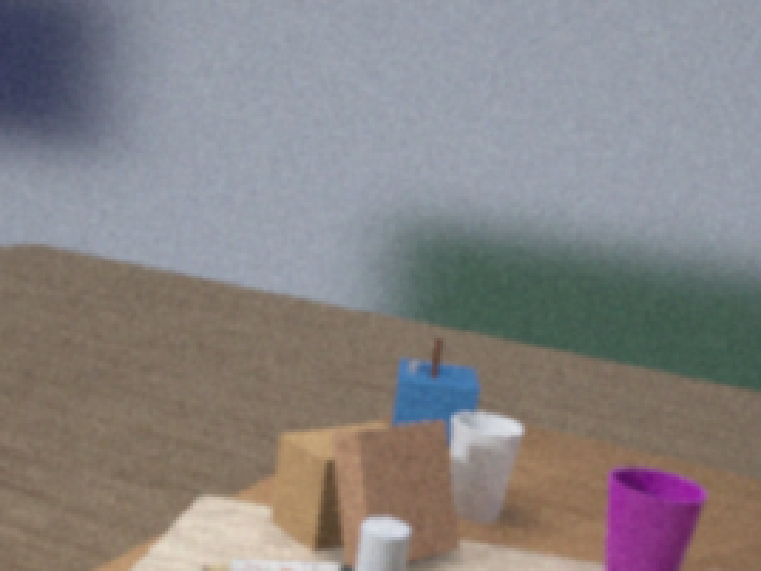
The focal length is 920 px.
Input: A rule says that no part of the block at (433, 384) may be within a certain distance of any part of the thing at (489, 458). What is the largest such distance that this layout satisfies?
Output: 0.162 meters.
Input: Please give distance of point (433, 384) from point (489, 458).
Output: 0.232 meters.
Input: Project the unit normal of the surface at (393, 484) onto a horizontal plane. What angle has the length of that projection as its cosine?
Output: 22°.
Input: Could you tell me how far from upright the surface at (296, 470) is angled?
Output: 0°.
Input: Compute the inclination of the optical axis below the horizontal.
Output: 8°.
